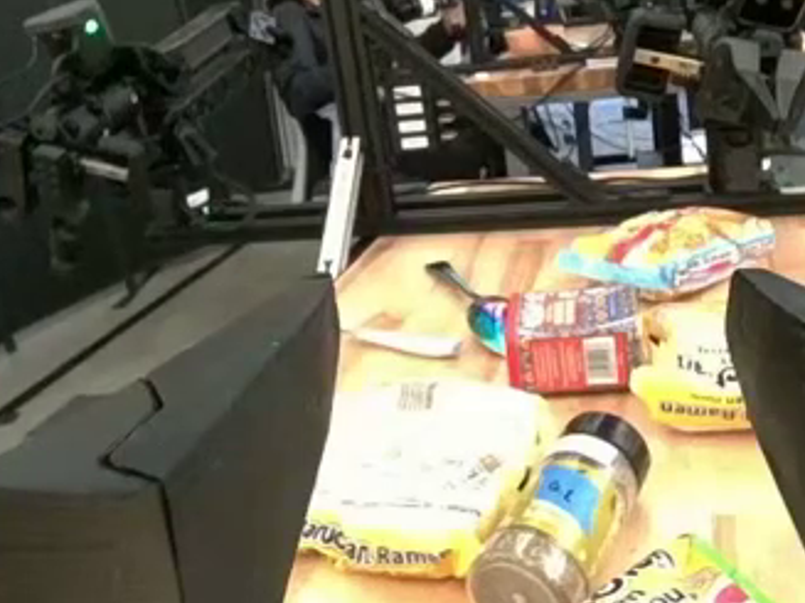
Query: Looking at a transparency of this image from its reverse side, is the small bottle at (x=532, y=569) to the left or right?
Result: left
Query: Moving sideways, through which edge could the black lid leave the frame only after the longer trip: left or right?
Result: left
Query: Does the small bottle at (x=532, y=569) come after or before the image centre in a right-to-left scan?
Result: before
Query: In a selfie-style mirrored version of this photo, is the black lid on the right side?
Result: no
